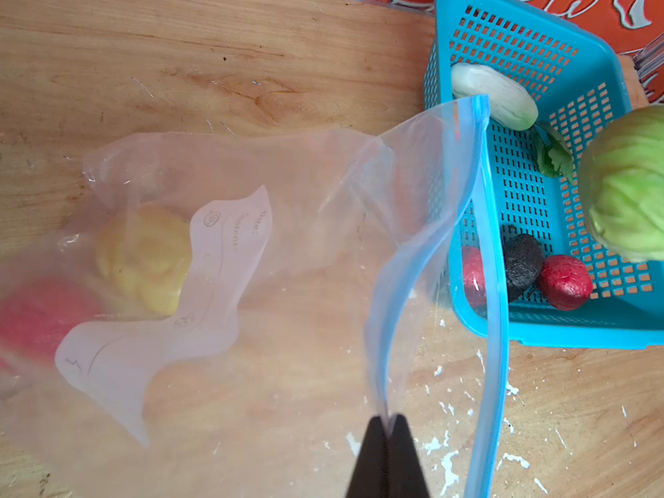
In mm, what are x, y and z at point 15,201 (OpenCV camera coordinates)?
(-242, -36, 313)

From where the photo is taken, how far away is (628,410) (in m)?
0.38

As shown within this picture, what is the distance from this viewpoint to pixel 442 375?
1.140 feet

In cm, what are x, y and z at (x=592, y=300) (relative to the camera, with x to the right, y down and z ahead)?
(30.5, 5.7, 37.2)

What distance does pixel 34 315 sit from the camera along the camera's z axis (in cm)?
29.6

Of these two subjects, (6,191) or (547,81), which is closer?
(6,191)

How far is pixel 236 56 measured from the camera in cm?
39.0

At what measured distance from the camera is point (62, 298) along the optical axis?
0.30 m

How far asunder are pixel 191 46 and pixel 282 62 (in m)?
0.09

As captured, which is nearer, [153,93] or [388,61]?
[153,93]

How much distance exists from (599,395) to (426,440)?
231mm

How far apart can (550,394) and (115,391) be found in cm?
41.3

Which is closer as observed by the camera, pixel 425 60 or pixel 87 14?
pixel 87 14

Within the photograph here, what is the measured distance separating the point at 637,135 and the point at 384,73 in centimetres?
30.0

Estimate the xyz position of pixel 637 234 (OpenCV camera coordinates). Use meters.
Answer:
(0.197, -0.009, 0.199)

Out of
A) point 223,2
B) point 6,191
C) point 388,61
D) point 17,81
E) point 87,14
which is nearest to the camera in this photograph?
point 6,191

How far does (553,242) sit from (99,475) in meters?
0.49

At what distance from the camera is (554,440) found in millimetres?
354

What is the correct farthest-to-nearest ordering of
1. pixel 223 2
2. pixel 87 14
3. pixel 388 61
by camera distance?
pixel 388 61, pixel 223 2, pixel 87 14

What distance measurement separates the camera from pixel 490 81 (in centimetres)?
40.4

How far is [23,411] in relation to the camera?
0.923 ft

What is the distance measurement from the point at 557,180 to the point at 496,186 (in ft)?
0.33

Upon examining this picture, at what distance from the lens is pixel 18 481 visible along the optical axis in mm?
272
